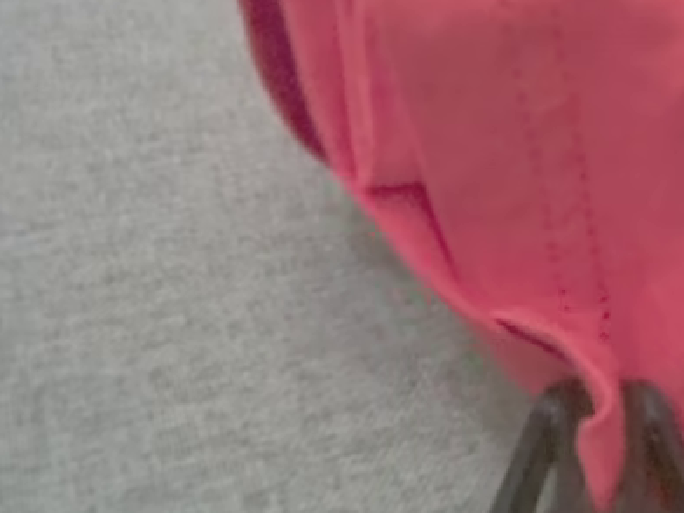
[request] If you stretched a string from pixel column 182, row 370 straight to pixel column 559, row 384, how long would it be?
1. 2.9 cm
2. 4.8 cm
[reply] 2
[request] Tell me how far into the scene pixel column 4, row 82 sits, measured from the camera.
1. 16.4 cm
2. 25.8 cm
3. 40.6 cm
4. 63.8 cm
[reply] 1
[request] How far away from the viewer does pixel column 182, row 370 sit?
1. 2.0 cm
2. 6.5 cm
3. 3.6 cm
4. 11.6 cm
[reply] 4
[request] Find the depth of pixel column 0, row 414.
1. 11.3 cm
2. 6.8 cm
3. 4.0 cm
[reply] 1
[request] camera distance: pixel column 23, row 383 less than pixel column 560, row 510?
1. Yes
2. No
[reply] 2
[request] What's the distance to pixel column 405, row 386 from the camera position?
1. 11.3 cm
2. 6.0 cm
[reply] 1
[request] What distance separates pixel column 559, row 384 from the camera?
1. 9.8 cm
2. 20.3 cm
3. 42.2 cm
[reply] 1
